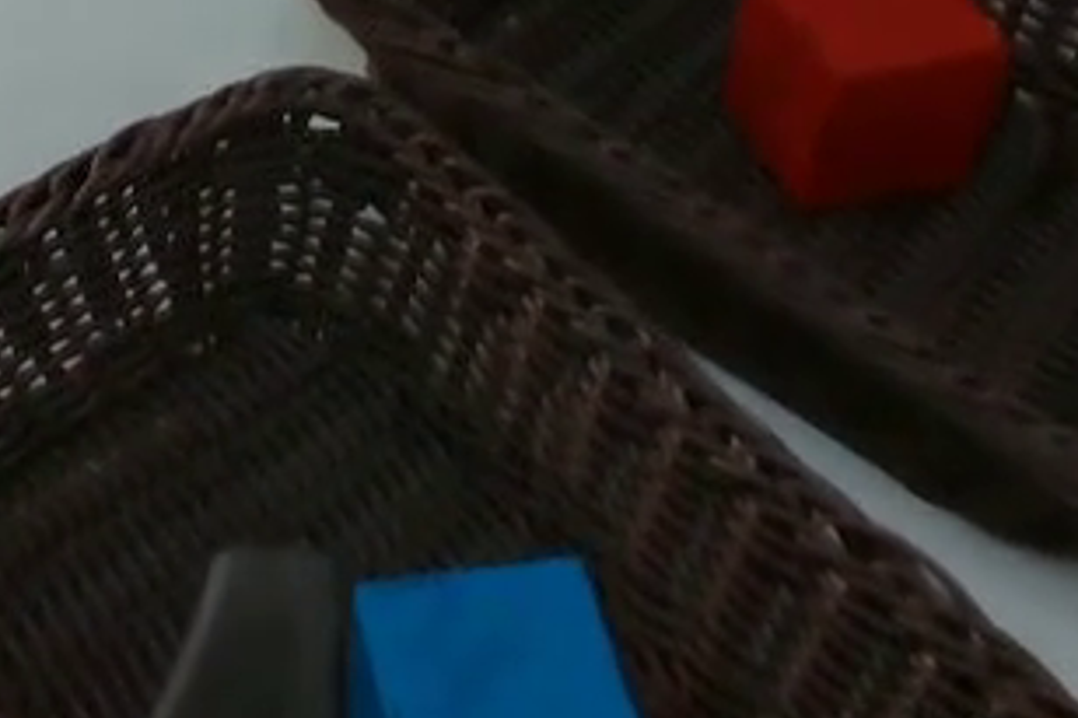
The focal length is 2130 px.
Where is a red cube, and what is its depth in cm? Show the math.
Pixel: (862, 57)
Edge pixels: (725, 92), (1005, 52)
Size in the image = sqrt((1005 - 725)**2 + (92 - 52)**2) = 283 px
Actual size ~ 7.5 cm
Depth = focal length * actual size / size in the image = 2130 * 7.5 / 283 = 56.4 cm
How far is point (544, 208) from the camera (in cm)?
55.3
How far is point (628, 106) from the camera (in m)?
0.603
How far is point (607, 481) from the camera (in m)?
0.493
